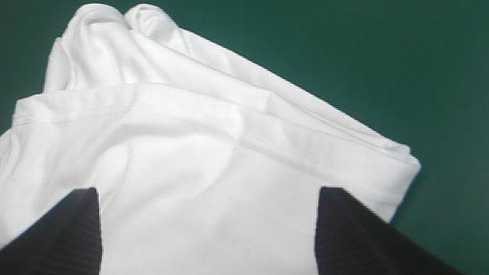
Measured left/right from the fingertips, the T-shirt located at (x=181, y=166) sits 14 mm left.
Along the tool axis, the T-shirt located at (x=181, y=166) sits beyond the tool tip by 175 mm.
